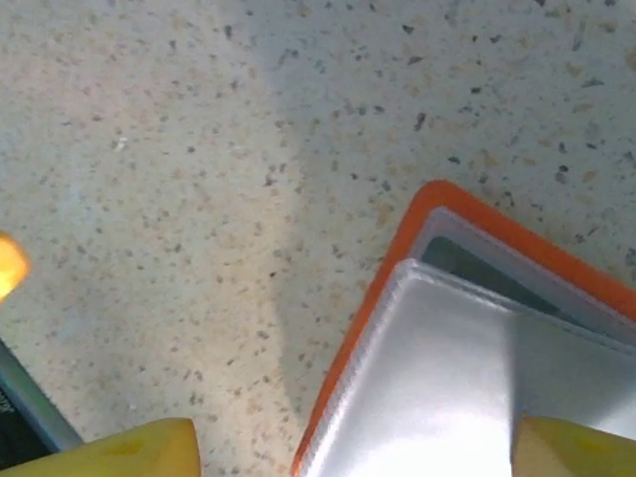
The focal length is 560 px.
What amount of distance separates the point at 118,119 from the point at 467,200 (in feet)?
0.48

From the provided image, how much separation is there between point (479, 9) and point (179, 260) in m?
0.13

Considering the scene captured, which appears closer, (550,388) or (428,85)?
(550,388)

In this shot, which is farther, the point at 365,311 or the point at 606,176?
the point at 365,311

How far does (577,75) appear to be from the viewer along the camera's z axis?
107 millimetres

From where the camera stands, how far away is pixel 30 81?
0.842 feet

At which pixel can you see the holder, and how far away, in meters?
[473,213], 0.121 meters

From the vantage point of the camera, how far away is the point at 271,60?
159mm

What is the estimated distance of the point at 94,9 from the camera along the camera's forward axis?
21.6 cm

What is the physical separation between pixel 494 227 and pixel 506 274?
1.1 cm

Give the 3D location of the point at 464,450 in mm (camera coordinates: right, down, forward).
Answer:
(28, 41, 104)

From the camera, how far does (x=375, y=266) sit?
5.63 inches

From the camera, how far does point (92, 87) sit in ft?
0.73

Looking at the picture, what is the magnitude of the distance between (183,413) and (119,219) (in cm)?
7.8

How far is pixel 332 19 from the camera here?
5.66 inches

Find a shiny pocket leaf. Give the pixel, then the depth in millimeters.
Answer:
(445,418), 105 millimeters

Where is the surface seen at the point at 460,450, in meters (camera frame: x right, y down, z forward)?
(0.027, 0.041, 0.105)

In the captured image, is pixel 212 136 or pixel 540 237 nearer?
pixel 540 237

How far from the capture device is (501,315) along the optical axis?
0.333ft
